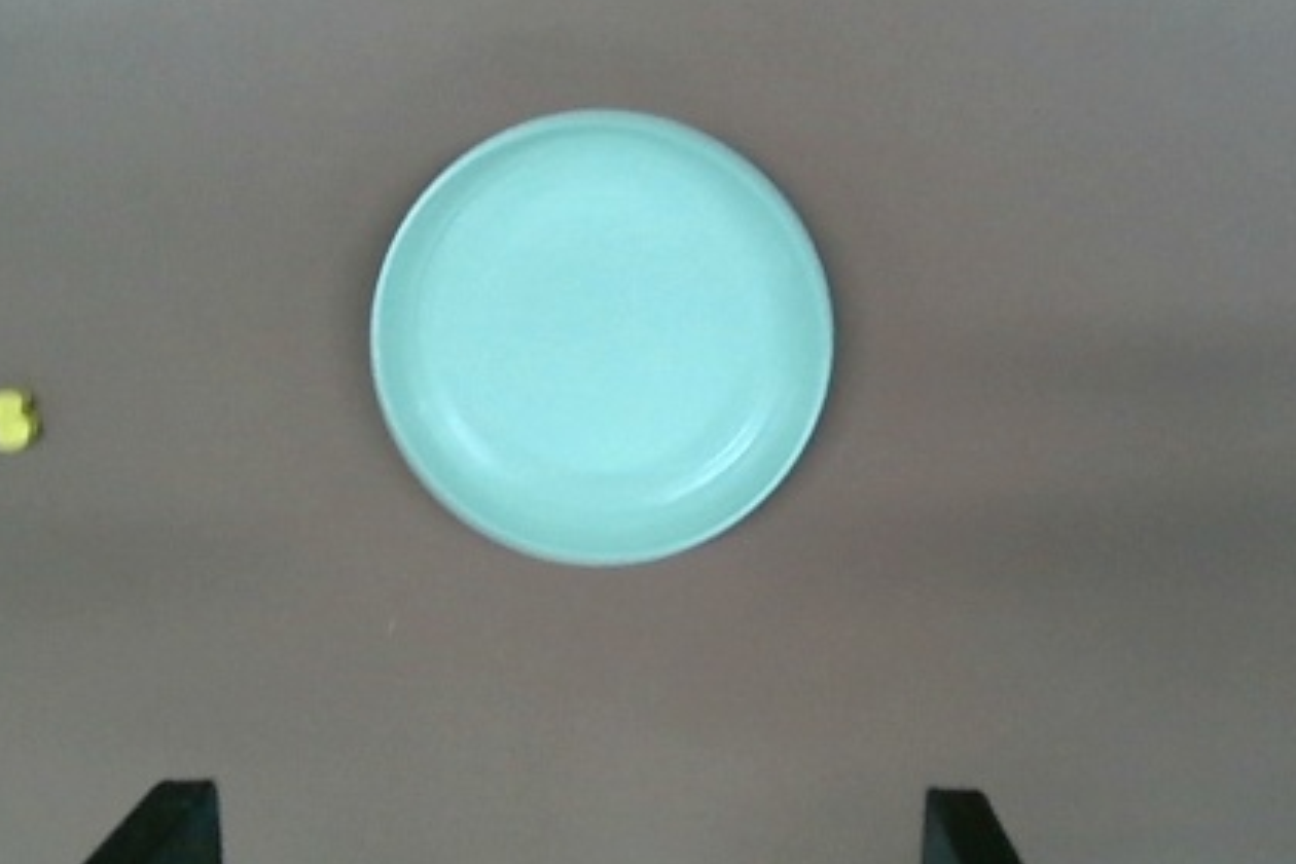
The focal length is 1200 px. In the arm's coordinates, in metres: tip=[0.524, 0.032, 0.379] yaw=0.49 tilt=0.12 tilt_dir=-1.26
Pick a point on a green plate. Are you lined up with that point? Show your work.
Green plate: at (600, 340)
Going straight down, the gripper lands at: (647, 316)
Offset right in the picture ≈ -0.021 m
Offset up in the picture ≈ -0.012 m
Picture right, in the arm's axes = (cos(yaw), sin(yaw)) = (cos(0.49), sin(0.49)) = (0.882, 0.471)
Picture up, in the arm's axes = (-sin(yaw), cos(yaw)) = (-0.471, 0.882)
Move = offset right × picture right + offset up × picture up = -0.021 × (0.882, 0.471) + (-0.012) × (-0.471, 0.882) = (-0.013, -0.020) m
New position = tip + move = (0.524, 0.032) + (-0.013, -0.020) = (0.511, 0.012) m
Length of the move = √((-0.013)² + (-0.020)²) = 0.024 m
Lined up (within 0.02 m)? 0.024 ≥ 0.02, so no
